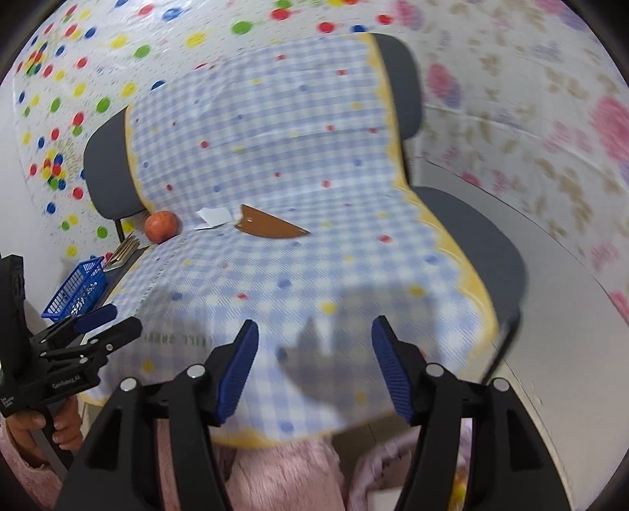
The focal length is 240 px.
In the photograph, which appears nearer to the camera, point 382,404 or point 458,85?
point 382,404

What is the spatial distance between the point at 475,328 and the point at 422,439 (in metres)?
0.19

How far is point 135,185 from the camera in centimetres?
42.8

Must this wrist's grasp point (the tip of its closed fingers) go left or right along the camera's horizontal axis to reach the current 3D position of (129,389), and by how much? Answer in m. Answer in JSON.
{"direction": "left", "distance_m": 0.063}

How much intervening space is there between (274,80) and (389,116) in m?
0.23

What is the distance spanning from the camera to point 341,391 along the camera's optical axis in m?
0.20

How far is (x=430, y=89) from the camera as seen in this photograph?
0.50m

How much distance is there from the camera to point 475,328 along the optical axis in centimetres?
18.6

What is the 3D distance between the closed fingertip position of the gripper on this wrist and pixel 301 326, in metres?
0.10

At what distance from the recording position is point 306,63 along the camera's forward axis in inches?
13.71

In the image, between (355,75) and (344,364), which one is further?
(355,75)

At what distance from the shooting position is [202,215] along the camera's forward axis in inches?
16.60

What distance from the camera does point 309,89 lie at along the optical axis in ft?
1.22

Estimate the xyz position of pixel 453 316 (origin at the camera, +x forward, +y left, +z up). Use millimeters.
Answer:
(197, -131, -48)

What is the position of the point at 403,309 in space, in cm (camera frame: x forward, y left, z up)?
(21.6, -8.5, -4.2)

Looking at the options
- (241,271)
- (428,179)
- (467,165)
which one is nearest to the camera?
(241,271)

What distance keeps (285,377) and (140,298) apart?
26.3 centimetres

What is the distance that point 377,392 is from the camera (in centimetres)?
19.2

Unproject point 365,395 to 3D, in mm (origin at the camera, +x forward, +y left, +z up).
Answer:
(193, -46, -117)

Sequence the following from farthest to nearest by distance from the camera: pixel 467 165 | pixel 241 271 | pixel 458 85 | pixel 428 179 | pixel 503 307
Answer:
pixel 428 179 → pixel 467 165 → pixel 458 85 → pixel 241 271 → pixel 503 307

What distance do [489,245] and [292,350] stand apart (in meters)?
0.27

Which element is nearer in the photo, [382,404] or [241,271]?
[382,404]

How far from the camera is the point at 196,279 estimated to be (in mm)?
298

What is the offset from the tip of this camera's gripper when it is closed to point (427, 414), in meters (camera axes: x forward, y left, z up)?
(-0.073, -0.033, -0.008)

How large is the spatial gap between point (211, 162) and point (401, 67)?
43.1 centimetres

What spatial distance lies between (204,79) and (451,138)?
627 mm

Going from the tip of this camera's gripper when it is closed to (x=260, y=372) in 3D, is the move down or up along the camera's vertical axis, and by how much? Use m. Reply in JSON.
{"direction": "down", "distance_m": 0.065}
